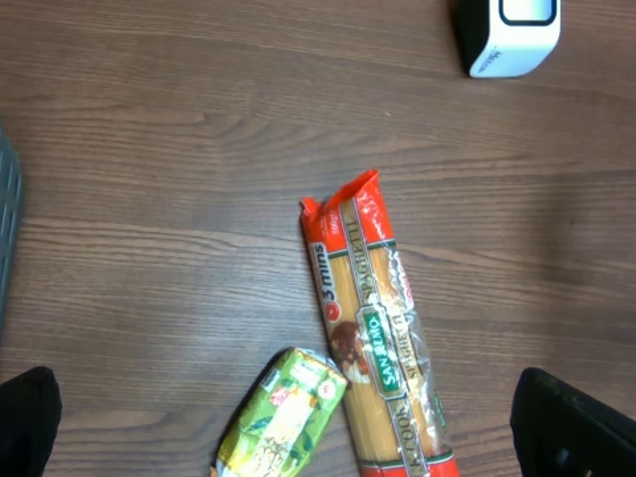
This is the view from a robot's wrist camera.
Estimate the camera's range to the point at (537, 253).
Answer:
49.1 centimetres.
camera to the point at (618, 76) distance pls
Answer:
58.9 centimetres.
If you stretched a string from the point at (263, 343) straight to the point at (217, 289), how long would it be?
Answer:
6.4 centimetres.
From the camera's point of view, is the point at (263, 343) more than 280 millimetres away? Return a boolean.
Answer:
True
